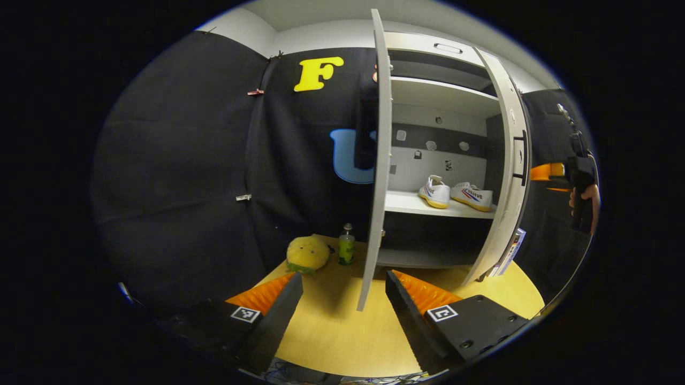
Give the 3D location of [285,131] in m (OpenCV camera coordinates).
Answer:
(-0.310, -0.385, 0.835)

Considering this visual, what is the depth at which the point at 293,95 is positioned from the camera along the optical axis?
812 millimetres

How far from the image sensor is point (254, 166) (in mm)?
862

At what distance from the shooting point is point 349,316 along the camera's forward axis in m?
0.373

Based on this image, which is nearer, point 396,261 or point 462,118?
point 396,261

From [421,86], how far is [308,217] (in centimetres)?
87.9

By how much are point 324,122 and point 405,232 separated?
2.366ft

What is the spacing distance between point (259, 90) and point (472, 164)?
1.245 m

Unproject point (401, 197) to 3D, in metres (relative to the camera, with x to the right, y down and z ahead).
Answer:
(0.206, 0.013, 0.579)

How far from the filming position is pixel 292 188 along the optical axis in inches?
35.75

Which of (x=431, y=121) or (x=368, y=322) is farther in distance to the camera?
(x=431, y=121)

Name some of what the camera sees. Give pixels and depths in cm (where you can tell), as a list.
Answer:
- small green bottle (347, 246): 64.6 cm
- round pale wooden table (342, 331)
- tall white shoe cabinet (444, 128): 60.3 cm
- yellow plush toy (307, 254): 60.4 cm

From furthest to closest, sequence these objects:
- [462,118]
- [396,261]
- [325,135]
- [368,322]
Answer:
[325,135] → [462,118] → [396,261] → [368,322]

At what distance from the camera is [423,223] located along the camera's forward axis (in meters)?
0.697

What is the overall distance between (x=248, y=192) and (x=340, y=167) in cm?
54.6

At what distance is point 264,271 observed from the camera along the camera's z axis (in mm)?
990

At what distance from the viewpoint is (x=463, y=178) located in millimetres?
628

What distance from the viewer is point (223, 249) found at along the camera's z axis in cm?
70.8
